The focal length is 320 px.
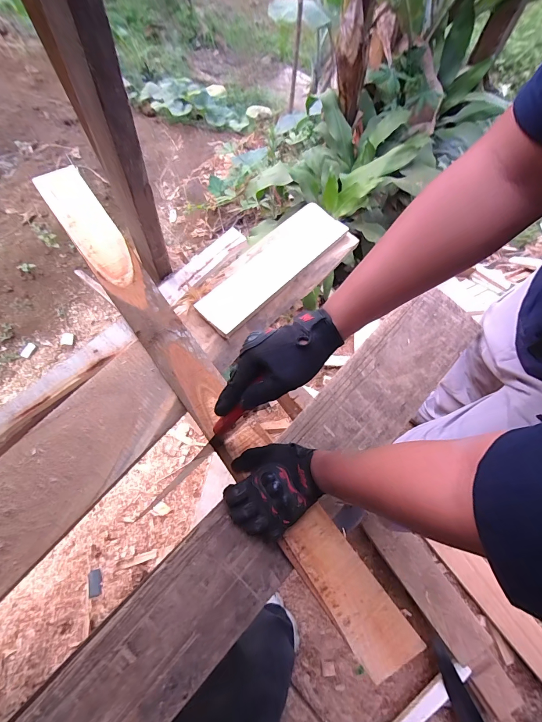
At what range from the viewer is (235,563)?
49.9 centimetres

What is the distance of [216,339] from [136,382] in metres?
0.166

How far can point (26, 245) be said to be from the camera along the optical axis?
2004 millimetres

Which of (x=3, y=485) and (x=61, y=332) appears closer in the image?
(x=3, y=485)

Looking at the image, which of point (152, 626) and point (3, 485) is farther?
point (3, 485)

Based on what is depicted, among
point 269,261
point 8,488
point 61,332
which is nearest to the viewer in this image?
point 8,488

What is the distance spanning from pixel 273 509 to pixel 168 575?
0.198m

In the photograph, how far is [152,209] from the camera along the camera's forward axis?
0.514 m

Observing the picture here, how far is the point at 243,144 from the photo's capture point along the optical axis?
7.972ft

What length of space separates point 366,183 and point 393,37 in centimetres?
71.6

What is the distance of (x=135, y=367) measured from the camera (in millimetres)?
595

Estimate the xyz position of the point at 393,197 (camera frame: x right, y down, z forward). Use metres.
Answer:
(0.479, -0.642, 1.281)

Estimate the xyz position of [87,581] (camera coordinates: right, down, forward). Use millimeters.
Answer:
(-606, 728, 1042)

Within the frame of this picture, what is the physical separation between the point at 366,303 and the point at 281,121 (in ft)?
6.808

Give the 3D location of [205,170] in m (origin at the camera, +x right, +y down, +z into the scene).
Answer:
(-0.465, -1.349, 2.285)

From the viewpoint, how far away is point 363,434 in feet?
1.885

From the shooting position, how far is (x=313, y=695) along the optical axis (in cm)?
92.6

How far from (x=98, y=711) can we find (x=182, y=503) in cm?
76.8

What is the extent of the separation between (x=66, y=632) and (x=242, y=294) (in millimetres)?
1187

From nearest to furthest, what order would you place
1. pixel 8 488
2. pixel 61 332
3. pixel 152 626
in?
pixel 152 626
pixel 8 488
pixel 61 332

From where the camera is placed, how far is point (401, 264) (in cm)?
36.2

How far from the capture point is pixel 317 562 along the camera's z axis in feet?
1.578

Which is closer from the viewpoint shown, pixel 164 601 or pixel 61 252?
pixel 164 601
